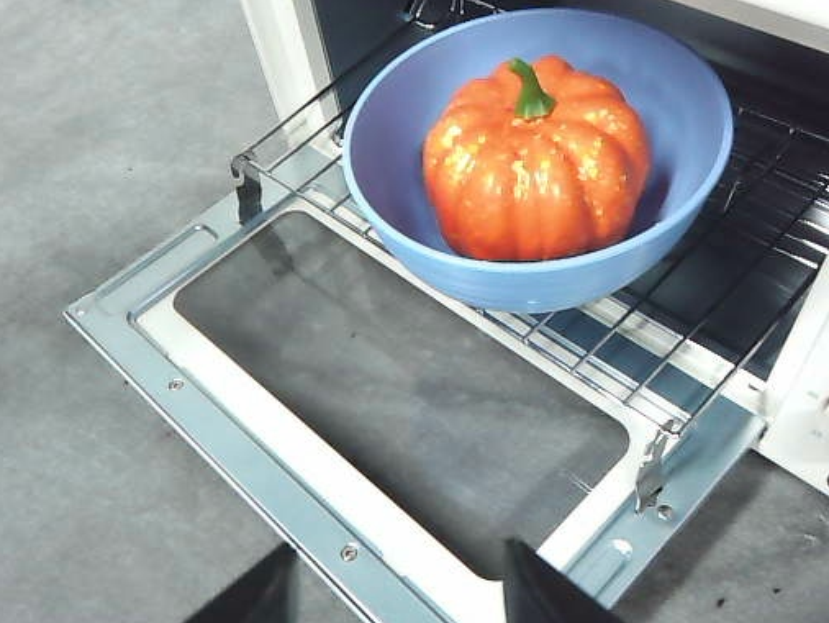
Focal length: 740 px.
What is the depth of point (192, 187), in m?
0.481
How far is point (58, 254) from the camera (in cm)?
46.3
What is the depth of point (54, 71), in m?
0.579
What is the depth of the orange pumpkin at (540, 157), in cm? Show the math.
Actual size ≈ 7.9 cm
Edge pixels: (423, 172), (647, 144)
Apparent size = sqrt((647 - 423)^2 + (172 - 144)^2) = 226 px
Distance from the camera = focal length * actual size / apparent size = 740 * 7.9 / 226 = 25.9 cm
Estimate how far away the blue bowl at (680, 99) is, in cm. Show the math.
Actual size ≈ 13.0 cm
Edge pixels: (393, 253), (687, 48)
Apparent size = sqrt((687 - 393)^2 + (253 - 48)^2) = 358 px
Distance from the camera = focal length * actual size / apparent size = 740 * 13.0 / 358 = 26.9 cm
